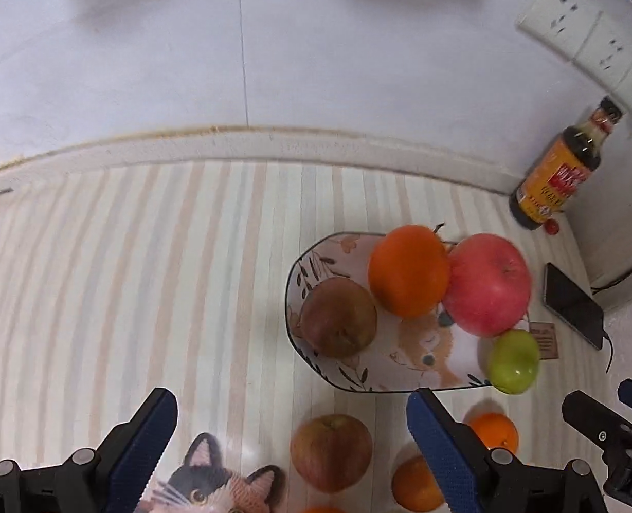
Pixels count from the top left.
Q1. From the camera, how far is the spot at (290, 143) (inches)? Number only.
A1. 14.7

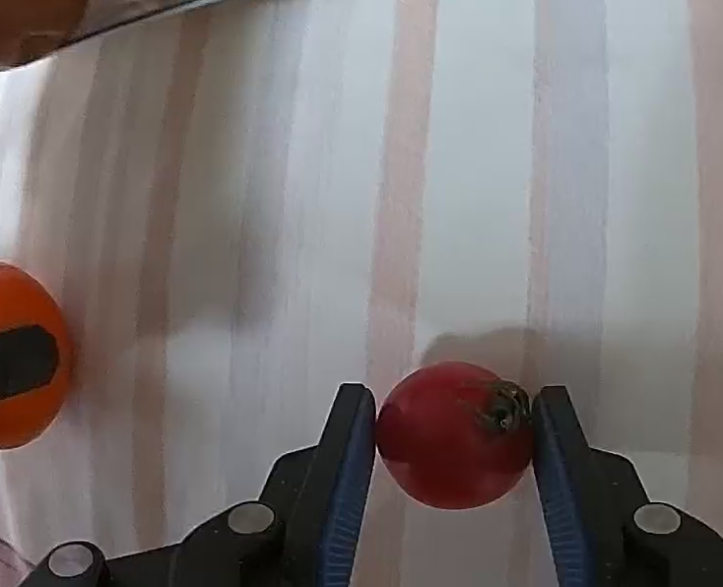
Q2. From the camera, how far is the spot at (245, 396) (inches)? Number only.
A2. 6.6

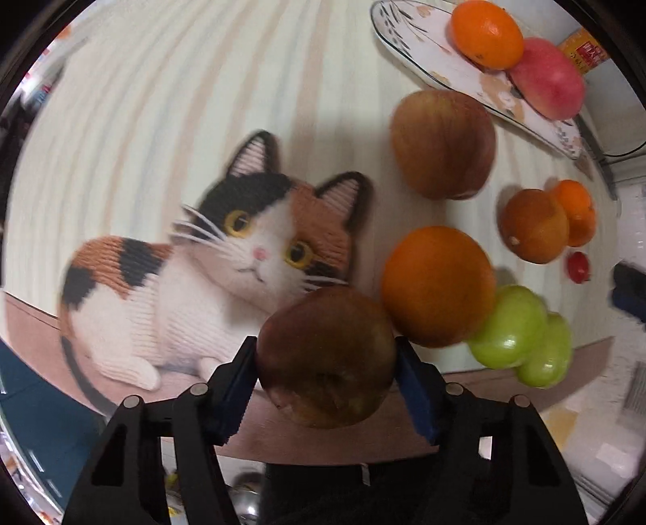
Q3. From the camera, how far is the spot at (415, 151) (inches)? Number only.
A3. 3.8

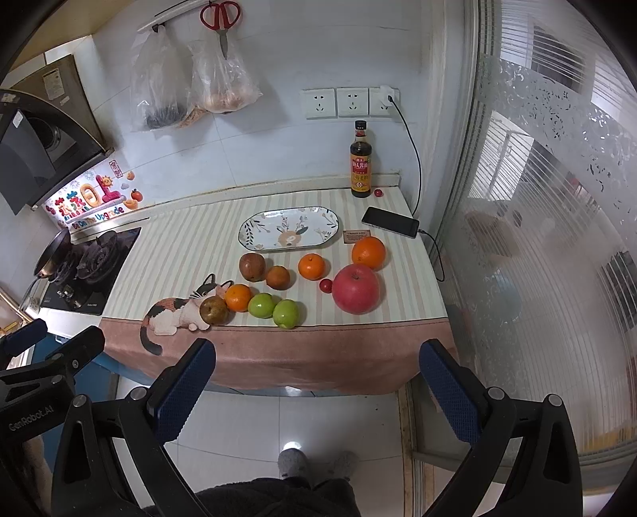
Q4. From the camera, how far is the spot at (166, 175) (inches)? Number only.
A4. 28.2

